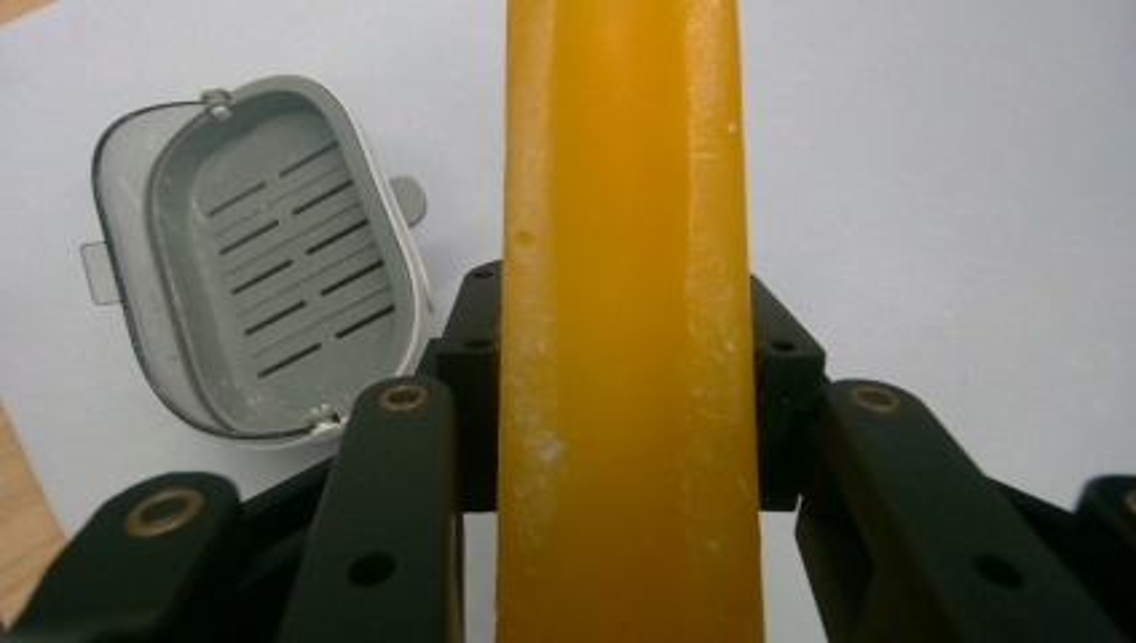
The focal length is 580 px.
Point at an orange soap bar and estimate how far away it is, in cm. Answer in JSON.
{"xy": [622, 269], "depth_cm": 7.1}
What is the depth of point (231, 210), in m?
0.211
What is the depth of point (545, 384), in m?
0.070
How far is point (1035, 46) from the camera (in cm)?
28.3
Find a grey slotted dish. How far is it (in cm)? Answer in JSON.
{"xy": [253, 253], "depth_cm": 20.7}
